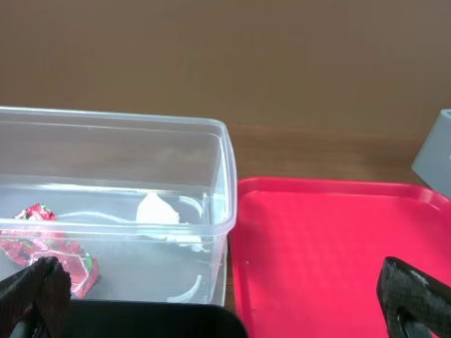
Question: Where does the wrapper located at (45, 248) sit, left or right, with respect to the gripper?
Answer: Left.

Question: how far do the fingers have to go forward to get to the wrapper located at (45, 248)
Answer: 0.097 meters.

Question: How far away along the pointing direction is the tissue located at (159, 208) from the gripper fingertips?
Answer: 0.203 meters.

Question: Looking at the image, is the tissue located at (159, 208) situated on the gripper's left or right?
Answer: Left.

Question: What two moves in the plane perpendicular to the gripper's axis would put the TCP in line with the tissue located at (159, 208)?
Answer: 0.066 meters left, 0.118 meters down.

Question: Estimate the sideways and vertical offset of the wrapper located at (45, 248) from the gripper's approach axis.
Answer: 0.120 meters left, 0.077 meters down.

